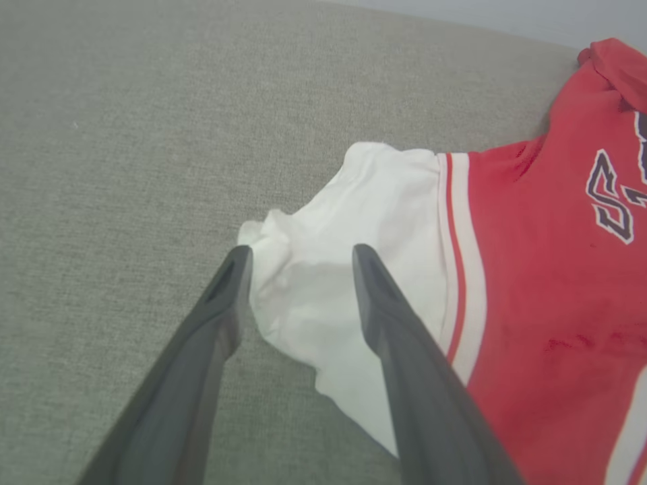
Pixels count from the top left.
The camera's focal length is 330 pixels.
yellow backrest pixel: not found
